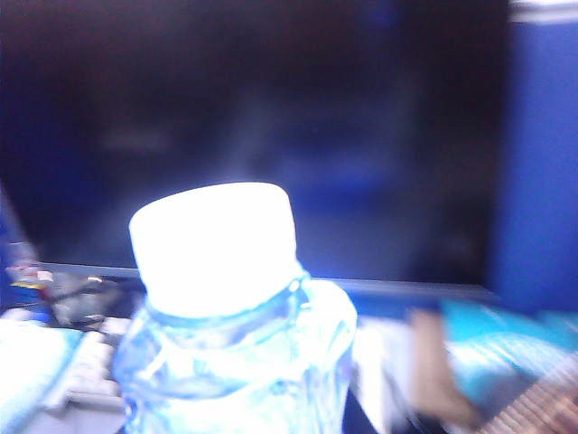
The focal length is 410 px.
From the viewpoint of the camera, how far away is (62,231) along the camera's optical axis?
564 millimetres

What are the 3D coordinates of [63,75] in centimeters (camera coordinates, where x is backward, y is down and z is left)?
(-44.4, -15.1, 24.8)

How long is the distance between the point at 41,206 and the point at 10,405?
0.930ft

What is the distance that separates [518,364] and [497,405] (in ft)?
0.185

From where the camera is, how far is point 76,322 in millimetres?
697

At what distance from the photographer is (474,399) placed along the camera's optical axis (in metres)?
0.516

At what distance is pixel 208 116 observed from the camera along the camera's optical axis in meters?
0.425

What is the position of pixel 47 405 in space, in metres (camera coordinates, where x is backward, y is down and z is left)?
(-0.573, 0.265, 0.344)

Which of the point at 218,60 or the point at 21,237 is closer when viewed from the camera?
the point at 218,60

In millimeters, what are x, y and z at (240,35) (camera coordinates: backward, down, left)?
(-376, -164, 49)

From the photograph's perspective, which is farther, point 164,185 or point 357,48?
point 164,185

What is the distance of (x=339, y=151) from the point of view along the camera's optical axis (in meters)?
0.411

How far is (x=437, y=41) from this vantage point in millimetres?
342

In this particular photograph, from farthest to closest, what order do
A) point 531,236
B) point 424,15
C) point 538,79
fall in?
point 531,236
point 538,79
point 424,15

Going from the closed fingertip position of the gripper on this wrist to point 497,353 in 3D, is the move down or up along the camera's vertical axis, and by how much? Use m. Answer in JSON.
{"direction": "down", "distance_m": 0.140}

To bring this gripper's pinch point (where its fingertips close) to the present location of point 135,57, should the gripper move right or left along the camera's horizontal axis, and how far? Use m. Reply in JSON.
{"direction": "left", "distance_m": 0.150}

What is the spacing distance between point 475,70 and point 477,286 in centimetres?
22.8

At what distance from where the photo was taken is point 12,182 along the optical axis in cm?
54.2

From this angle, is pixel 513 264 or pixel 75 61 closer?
pixel 75 61

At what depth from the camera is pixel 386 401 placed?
510 mm

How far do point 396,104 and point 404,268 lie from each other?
18.5 centimetres

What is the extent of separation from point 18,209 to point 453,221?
0.558 meters

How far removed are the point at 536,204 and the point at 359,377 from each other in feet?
1.018

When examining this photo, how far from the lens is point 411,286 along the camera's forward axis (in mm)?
470

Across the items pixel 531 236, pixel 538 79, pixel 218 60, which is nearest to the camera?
pixel 218 60

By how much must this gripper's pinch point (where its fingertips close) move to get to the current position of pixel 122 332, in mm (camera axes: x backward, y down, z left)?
(-566, 150, 267)

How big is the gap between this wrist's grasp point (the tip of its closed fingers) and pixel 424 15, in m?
0.331
